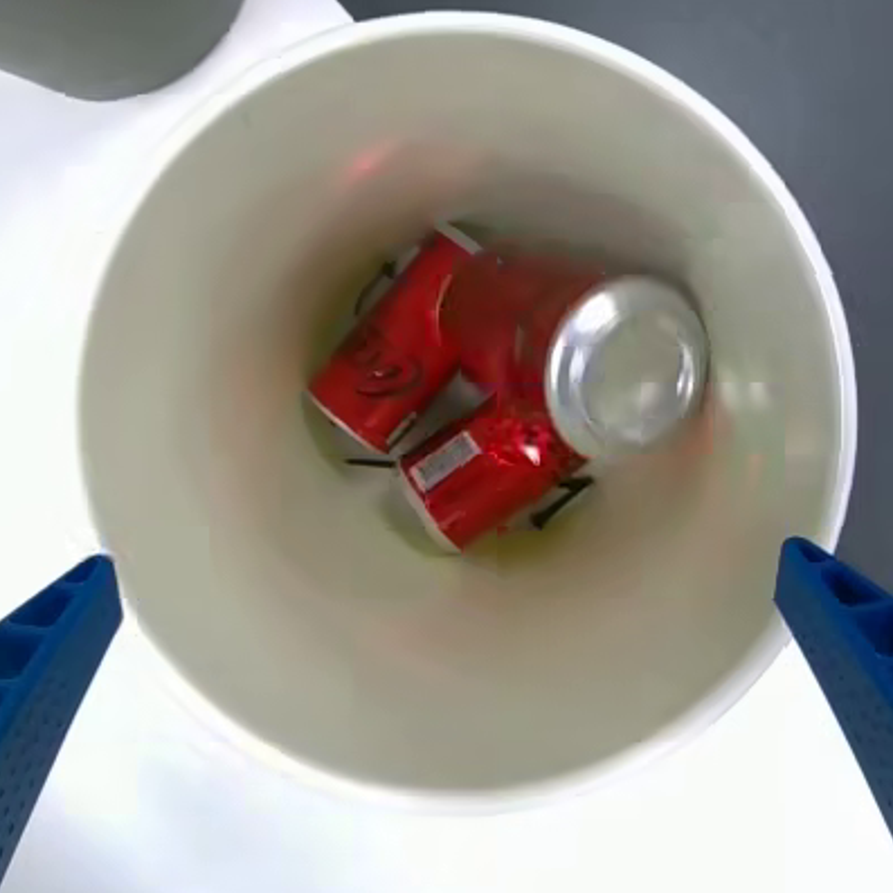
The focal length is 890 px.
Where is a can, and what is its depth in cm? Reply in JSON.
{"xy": [399, 358], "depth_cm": 41.0}
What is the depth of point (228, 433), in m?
0.329
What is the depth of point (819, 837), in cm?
44.4
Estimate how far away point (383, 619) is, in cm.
32.1
